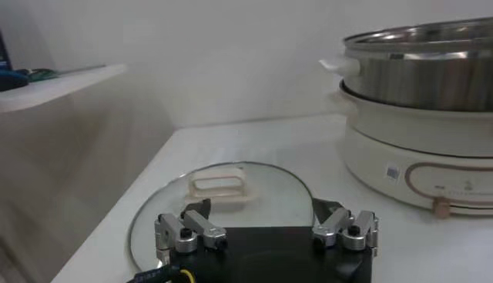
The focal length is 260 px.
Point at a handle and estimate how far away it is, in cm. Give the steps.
Location: (212, 183)
Endpoints: (188, 184), (245, 181)
Apparent size = √((245 - 188)² + (184 - 181)²) = 57 px
Physical size ≈ 8.5 cm
Distance from the camera = focal length · physical size / apparent size = 260 · 8.5 / 57 = 38.8 cm
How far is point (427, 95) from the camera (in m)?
0.279
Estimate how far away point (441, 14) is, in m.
0.609
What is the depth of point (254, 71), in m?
0.693
